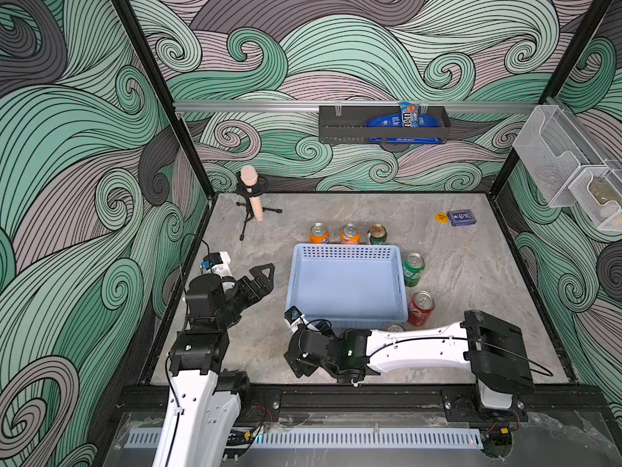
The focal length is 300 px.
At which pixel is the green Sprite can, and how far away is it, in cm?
(413, 266), 89.0 cm
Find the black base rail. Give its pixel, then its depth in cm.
(385, 403), 76.2 cm
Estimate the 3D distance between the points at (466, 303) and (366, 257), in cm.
34.3
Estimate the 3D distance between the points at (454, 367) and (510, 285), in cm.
63.4
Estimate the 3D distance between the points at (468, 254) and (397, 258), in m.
0.283
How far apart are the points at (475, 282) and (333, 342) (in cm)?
59.8
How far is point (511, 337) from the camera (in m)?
0.479
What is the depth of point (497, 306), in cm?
92.3
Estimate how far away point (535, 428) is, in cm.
71.6
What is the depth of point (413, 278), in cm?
92.1
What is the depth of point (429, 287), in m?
0.968
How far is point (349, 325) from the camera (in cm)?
85.3
